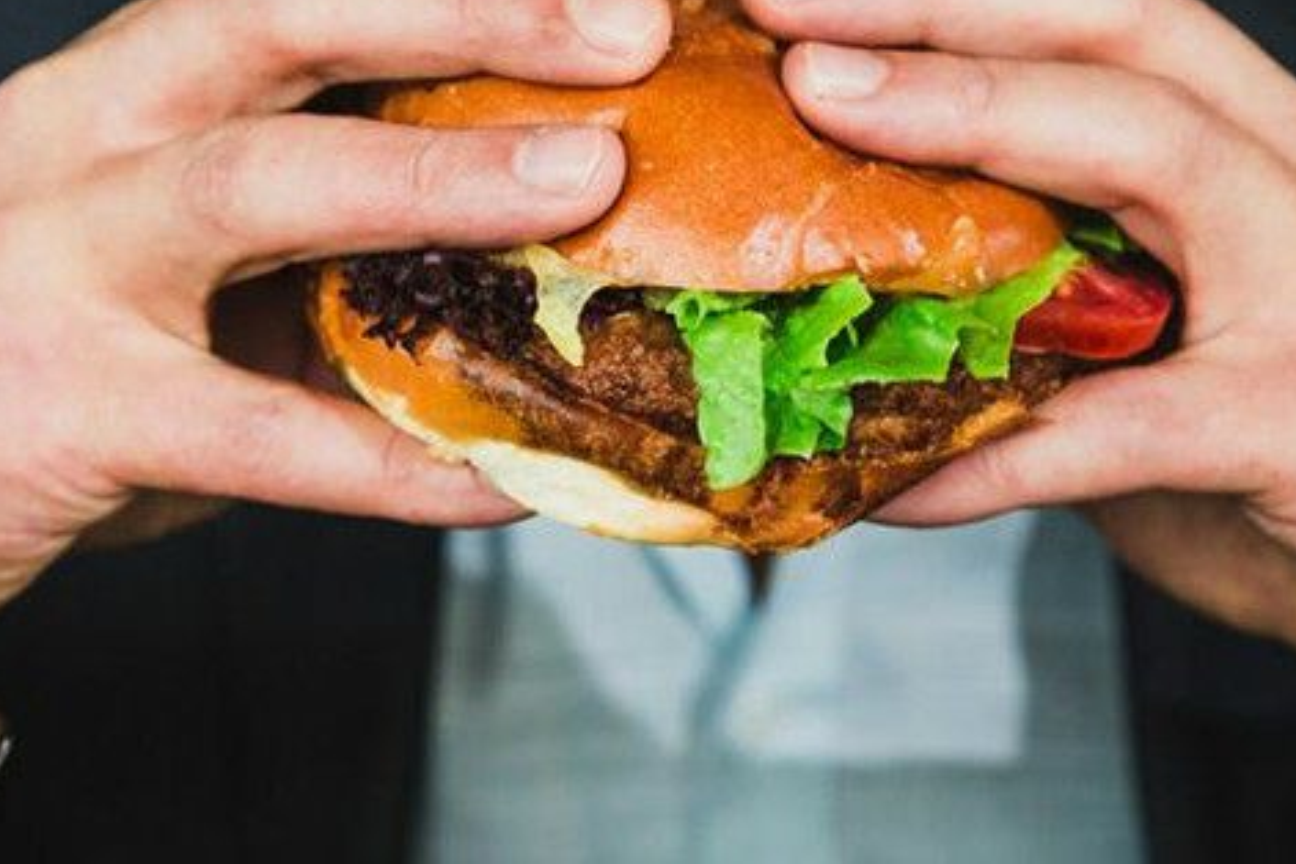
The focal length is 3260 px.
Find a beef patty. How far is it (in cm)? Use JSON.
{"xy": [661, 389], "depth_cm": 46.9}
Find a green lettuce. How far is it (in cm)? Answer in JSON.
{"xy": [835, 353], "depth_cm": 46.7}
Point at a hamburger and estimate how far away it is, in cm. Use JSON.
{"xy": [730, 309], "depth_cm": 46.0}
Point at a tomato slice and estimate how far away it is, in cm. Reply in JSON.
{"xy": [1099, 315], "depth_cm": 47.2}
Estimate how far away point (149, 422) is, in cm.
45.8
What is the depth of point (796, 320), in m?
0.460
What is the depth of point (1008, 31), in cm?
46.7
